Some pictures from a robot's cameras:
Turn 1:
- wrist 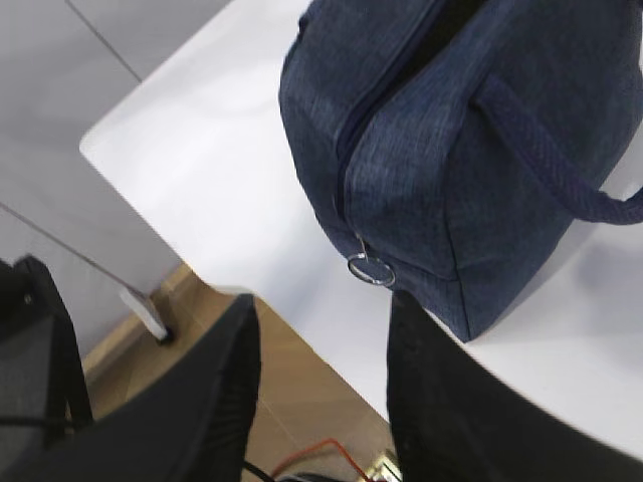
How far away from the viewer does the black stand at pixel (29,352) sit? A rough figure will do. 46 cm.
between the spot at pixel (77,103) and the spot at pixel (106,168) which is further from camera The spot at pixel (77,103).
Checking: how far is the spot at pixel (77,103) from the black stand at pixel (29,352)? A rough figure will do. 79 cm.
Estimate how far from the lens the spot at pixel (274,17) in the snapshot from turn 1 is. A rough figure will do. 69 cm.
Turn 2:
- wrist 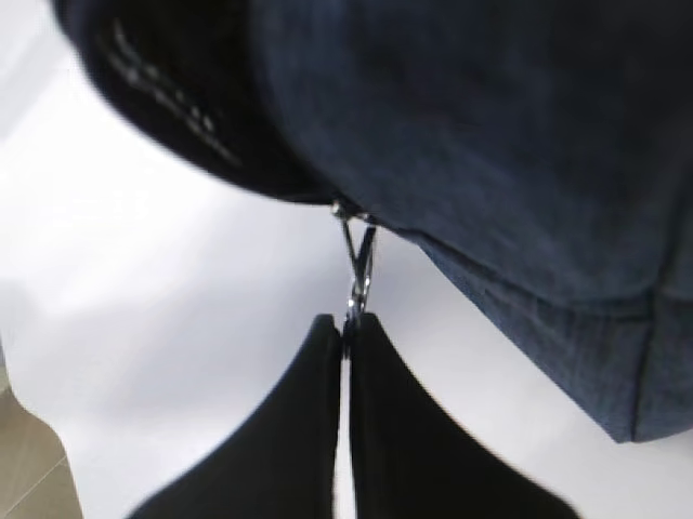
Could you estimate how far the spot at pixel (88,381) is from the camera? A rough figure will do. 28 cm.
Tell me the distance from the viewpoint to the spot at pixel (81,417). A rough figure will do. 27 cm.
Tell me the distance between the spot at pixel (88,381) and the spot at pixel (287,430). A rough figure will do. 24 cm.
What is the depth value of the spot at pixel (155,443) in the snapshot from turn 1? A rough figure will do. 6 cm.
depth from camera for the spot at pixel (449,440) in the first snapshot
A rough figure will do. 7 cm.
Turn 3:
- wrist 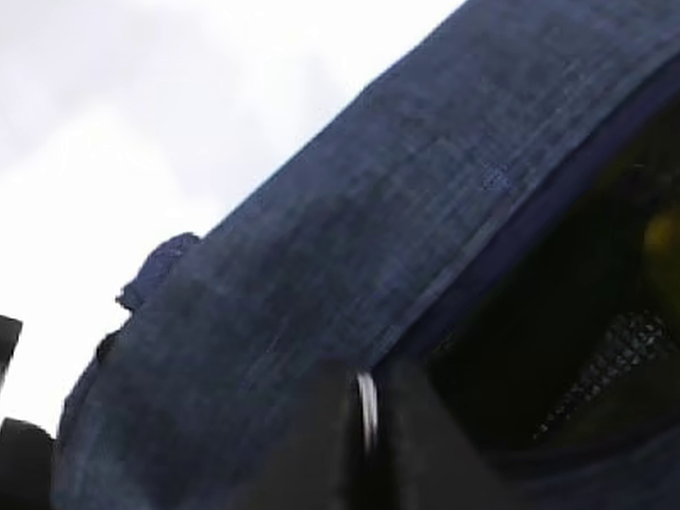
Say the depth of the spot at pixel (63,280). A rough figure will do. 44 cm.
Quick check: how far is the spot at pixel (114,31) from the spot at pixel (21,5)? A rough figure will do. 9 cm.
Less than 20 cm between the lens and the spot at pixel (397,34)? No.
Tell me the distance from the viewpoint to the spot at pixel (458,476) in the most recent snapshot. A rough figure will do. 9 cm.
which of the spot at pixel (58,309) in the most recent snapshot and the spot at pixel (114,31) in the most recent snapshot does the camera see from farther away The spot at pixel (114,31) in the most recent snapshot.
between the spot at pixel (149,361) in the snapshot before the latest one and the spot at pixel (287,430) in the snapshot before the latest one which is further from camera The spot at pixel (149,361) in the snapshot before the latest one.
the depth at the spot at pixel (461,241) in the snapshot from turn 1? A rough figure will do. 23 cm.
